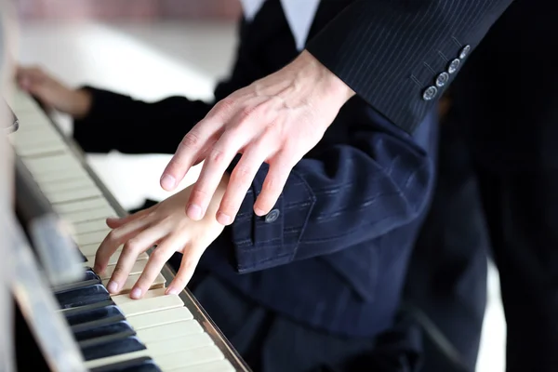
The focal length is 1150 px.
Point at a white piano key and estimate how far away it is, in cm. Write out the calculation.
Pixel: (147, 302)
Opposite edges: (117, 305), (181, 300)
Apparent size = √((181 - 117)² + (305 - 300)²) = 64 px
True size ≈ 8.1 cm
Distance = focal length × true size / apparent size = 1150 × 8.1 / 64 = 145.5 cm
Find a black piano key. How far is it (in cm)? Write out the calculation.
Pixel: (110, 346)
Opposite edges: (81, 350), (144, 345)
Apparent size = √((144 - 81)² + (350 - 345)²) = 63 px
True size ≈ 7.4 cm
Distance = focal length × true size / apparent size = 1150 × 7.4 / 63 = 135.1 cm
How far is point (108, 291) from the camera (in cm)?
145.7
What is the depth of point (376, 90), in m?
1.648
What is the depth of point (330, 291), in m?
1.899
